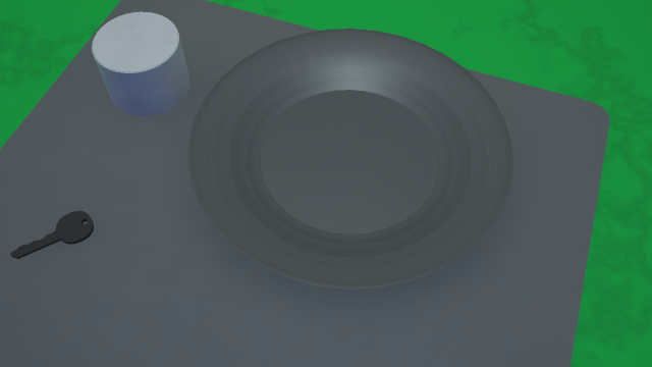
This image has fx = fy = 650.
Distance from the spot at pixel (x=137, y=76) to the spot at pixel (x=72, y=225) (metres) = 0.105
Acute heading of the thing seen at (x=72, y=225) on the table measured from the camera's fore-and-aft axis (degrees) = 60
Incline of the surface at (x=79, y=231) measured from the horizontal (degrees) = 1
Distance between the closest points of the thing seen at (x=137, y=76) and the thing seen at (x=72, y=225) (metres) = 0.084
